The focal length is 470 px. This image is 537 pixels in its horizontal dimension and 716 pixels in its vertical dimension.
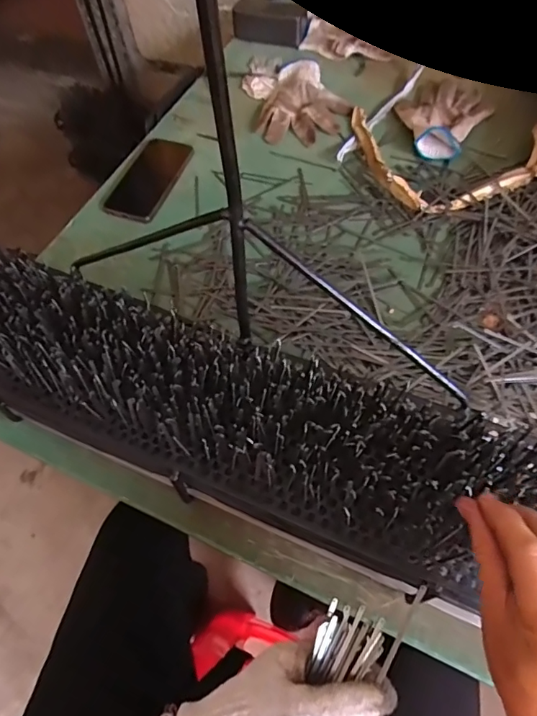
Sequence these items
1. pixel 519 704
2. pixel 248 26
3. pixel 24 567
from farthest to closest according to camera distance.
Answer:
pixel 24 567
pixel 248 26
pixel 519 704

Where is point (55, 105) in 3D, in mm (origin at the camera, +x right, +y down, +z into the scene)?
(-728, -863, 1624)

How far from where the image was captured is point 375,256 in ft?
2.056

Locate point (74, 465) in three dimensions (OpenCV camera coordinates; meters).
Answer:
(-0.209, 0.116, 0.512)

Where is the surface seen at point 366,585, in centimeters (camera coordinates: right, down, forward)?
(8.8, 20.3, 42.3)

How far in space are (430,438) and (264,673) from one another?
19.7 centimetres

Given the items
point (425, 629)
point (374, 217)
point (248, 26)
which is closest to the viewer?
point (425, 629)

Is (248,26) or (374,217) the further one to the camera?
(248,26)

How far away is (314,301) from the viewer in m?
0.574

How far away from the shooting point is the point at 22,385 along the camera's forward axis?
17.83 inches

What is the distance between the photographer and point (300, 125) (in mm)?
758

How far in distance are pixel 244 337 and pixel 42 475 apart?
89.4 cm

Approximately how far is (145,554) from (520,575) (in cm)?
45.2

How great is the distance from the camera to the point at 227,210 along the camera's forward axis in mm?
340

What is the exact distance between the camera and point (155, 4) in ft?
4.013

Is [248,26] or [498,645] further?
[248,26]

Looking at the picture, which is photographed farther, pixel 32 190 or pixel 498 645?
pixel 32 190

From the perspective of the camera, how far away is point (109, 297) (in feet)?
1.484

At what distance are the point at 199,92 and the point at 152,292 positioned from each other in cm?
42.3

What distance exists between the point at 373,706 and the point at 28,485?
1051 millimetres

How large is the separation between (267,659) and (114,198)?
2.012ft

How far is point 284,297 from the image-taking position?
590mm

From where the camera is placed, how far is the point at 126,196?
27.34 inches
